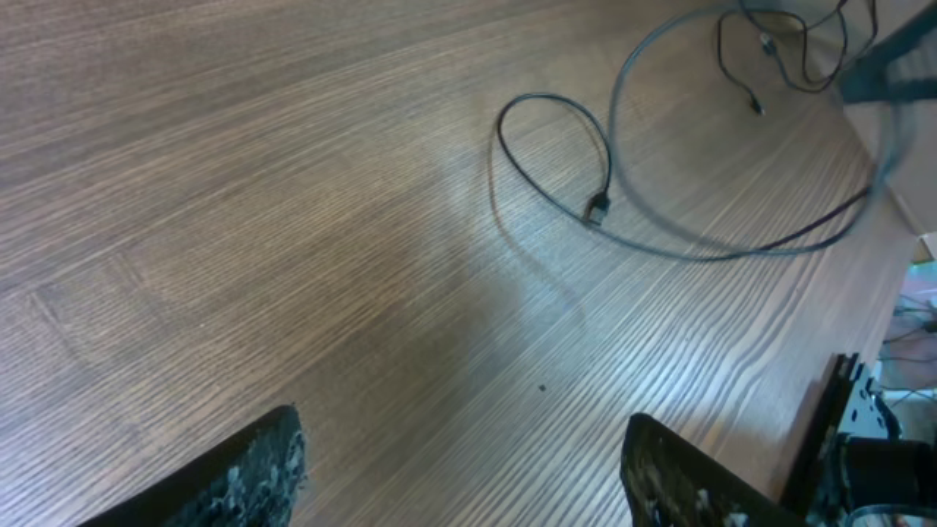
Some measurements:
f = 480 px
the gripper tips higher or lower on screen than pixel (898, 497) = higher
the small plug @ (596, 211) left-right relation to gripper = right
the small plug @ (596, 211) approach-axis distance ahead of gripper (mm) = 318
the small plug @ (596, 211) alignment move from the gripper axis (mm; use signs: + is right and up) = 110, -67
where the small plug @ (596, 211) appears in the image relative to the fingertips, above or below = above
